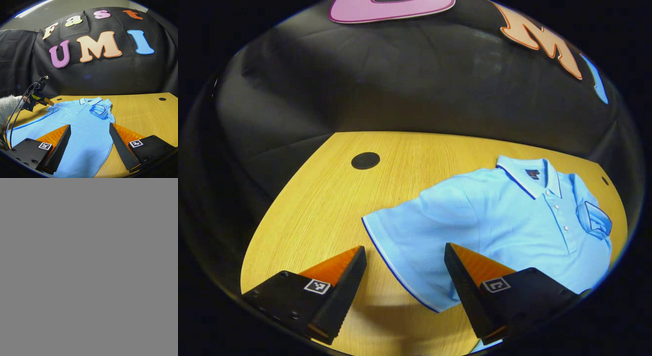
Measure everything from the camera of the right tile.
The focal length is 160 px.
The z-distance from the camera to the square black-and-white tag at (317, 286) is 5.5 centimeters.
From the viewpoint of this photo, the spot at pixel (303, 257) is 12.4 centimeters away.
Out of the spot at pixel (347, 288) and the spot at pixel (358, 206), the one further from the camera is the spot at pixel (358, 206).
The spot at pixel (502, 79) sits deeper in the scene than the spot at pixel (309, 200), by 4.7 centimeters.
